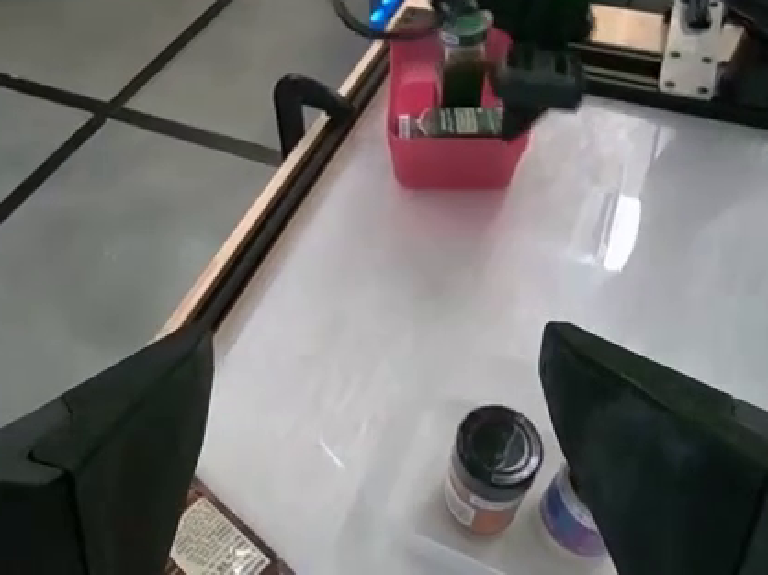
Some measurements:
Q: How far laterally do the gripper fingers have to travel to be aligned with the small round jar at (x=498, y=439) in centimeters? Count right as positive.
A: 7.7
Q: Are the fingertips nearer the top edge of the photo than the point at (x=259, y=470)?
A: yes
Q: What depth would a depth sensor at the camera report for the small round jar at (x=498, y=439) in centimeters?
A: 30.8
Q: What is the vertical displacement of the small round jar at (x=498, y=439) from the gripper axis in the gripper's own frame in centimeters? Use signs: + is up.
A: -14.2
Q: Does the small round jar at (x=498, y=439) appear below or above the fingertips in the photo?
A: below
